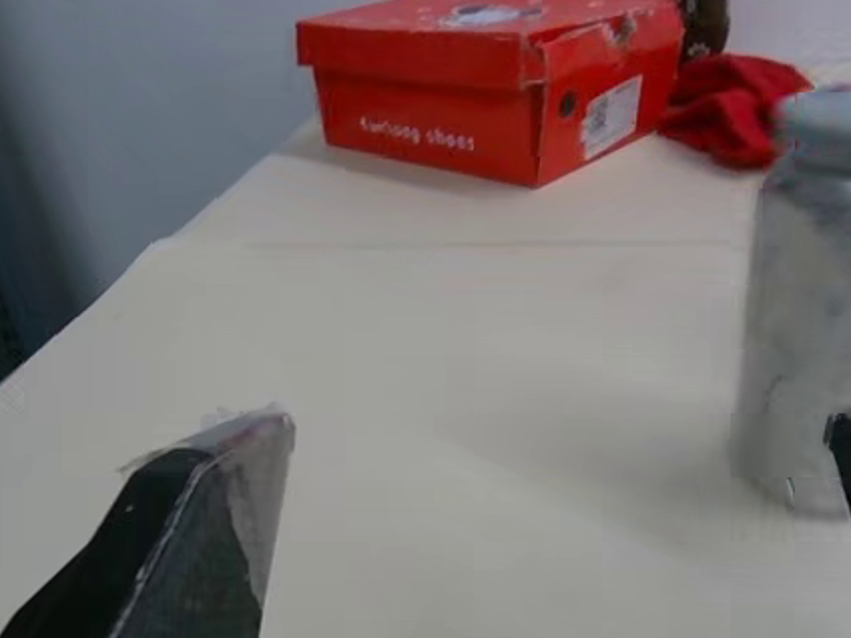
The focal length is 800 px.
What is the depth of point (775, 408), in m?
0.23
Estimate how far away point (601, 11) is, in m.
0.49
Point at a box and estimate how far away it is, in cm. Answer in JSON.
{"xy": [506, 85], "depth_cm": 45.9}
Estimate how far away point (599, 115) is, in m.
0.51
